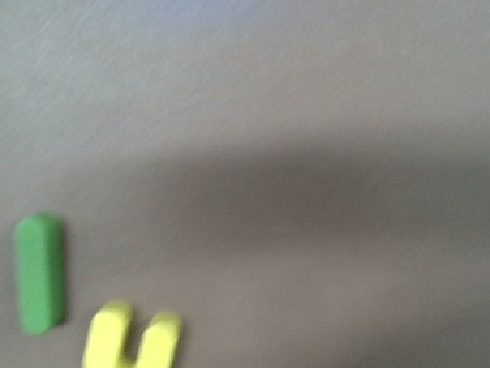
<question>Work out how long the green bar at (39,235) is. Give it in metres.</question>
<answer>roughly 0.033 meters</answer>
